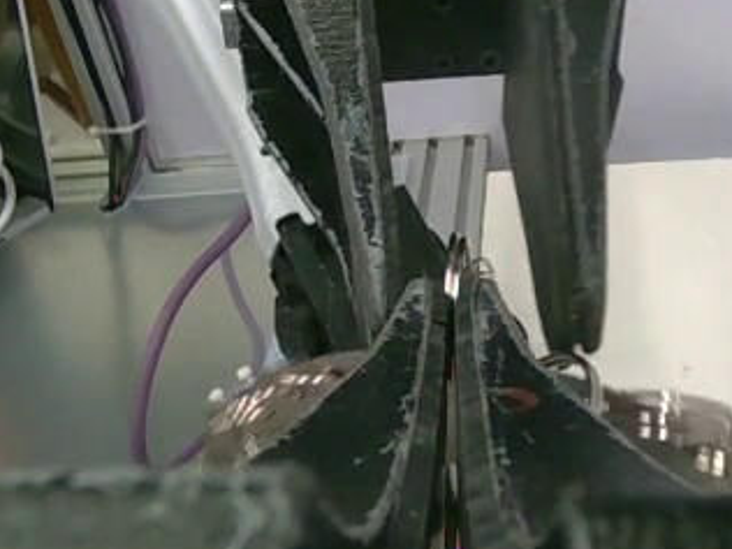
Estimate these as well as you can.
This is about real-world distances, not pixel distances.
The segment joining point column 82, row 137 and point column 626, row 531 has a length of 83 centimetres.
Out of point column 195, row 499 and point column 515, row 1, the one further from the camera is point column 515, row 1.
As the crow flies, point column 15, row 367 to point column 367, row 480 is 65 centimetres.
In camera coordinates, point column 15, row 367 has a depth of 69 centimetres.
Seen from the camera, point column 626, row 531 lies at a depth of 3 centimetres.
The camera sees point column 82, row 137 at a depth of 82 centimetres.
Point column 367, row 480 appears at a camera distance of 8 centimetres.
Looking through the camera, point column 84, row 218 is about 83 centimetres away.
